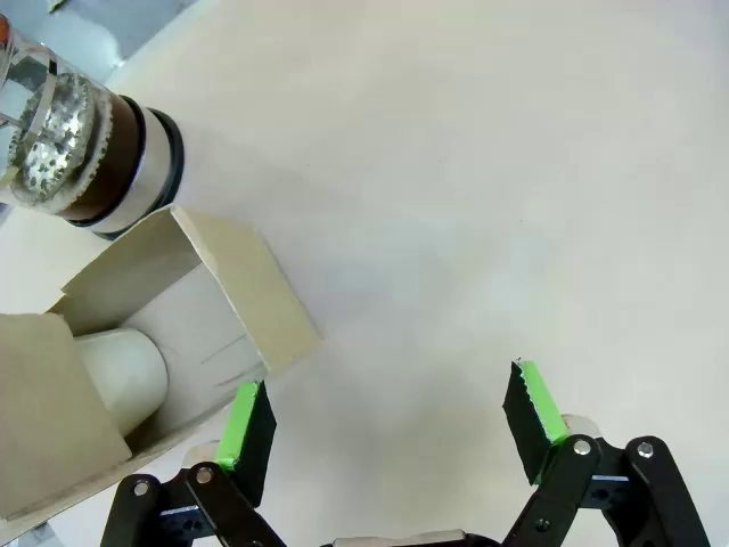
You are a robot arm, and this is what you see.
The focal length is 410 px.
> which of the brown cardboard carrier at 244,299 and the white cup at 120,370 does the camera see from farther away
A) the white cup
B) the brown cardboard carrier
A
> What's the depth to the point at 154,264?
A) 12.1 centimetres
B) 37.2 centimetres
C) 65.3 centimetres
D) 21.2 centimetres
D
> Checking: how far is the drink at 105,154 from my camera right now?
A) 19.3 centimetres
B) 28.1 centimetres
A
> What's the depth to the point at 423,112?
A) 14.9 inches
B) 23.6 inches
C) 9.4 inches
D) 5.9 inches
C
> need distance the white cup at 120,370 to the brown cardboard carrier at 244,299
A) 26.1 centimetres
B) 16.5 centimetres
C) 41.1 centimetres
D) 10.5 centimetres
D
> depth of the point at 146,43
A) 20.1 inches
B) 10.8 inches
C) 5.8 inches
B
